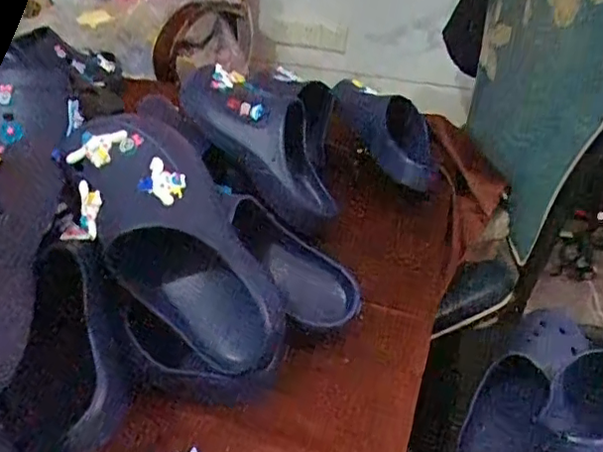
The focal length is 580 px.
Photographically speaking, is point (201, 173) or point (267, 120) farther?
point (267, 120)

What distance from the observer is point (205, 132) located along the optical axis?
867 mm

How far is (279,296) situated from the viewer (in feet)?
1.98

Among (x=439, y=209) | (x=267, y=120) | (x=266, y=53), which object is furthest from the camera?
(x=266, y=53)

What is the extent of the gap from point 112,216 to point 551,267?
1754 mm

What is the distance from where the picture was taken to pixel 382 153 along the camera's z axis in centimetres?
112.2

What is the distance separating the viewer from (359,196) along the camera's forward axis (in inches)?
40.40

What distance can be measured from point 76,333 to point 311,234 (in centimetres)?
47.3

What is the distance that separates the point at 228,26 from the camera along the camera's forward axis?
195.4cm

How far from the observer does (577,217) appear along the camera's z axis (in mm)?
1895

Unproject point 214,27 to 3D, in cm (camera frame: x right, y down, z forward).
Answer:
(-26.9, -61.7, 180.8)

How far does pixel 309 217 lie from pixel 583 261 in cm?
122.9

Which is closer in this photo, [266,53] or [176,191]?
[176,191]

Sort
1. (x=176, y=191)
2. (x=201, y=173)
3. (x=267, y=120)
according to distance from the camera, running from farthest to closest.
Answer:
(x=267, y=120)
(x=201, y=173)
(x=176, y=191)

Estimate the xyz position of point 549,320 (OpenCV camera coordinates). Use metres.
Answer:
(0.381, 0.145, 0.893)

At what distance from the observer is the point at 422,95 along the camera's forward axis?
7.260 feet

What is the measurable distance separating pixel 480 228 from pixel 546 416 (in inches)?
15.13

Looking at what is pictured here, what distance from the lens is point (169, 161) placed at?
1.943 ft

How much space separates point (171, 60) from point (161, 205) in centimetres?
128.1

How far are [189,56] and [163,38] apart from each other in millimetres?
197

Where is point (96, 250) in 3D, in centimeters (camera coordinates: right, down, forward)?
(-19.4, 2.3, 55.2)

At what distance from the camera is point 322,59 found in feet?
9.02

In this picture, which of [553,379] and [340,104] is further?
[340,104]
